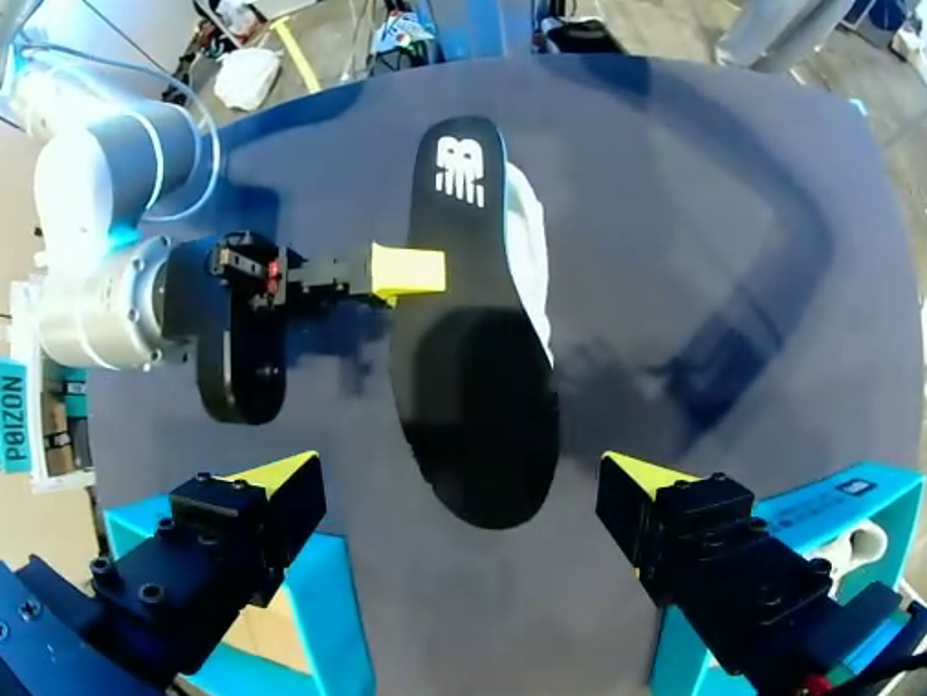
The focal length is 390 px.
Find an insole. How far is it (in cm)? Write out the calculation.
Pixel: (471, 369)
Edge pixels: (391, 341), (524, 314)
Apparent size = √((524 - 391)² + (341 - 314)²) = 136 px
Actual size ≈ 7.3 cm
Depth = focal length × actual size / apparent size = 390 × 7.3 / 136 = 20.9 cm
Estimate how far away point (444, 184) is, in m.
0.226
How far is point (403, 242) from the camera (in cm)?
45.3
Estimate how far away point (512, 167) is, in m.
0.335
